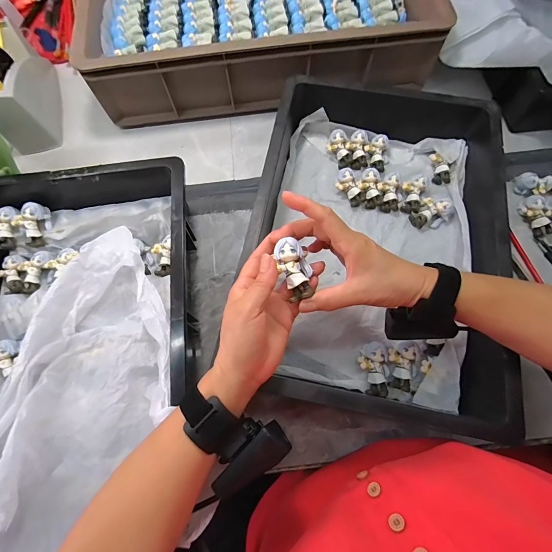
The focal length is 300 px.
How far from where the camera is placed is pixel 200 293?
0.428 meters

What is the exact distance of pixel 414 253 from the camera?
43.4 cm

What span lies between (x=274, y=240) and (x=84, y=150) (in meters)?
0.440

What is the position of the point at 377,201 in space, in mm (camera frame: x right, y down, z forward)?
(158, -117, 465)

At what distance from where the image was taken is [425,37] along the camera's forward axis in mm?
462

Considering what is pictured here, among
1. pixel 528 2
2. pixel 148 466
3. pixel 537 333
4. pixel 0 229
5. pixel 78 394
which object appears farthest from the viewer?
pixel 528 2

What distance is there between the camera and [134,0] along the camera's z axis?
52.3 cm

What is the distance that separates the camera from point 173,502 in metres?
0.239

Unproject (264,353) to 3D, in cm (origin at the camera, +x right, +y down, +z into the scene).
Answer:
(-1.1, 6.9, 26.5)

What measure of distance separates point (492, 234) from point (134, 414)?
0.477 metres

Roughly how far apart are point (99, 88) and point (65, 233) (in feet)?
0.775

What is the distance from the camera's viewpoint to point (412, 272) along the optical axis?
0.911 ft

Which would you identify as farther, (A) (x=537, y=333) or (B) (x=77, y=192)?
(B) (x=77, y=192)

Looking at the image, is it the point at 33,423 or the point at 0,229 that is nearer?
the point at 33,423

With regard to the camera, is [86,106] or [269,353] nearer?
[269,353]

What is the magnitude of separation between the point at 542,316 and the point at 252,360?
25.7cm

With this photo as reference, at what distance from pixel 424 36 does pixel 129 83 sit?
0.461 meters

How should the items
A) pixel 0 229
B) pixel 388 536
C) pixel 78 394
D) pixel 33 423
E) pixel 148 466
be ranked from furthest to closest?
pixel 0 229 > pixel 78 394 > pixel 33 423 > pixel 148 466 > pixel 388 536

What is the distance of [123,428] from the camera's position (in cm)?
32.7

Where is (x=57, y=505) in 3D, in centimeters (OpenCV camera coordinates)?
(-22.9, 24.1, 31.3)

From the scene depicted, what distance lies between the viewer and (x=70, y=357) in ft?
1.164

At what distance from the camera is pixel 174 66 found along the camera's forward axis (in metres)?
0.447

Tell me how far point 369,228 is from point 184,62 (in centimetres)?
37.5
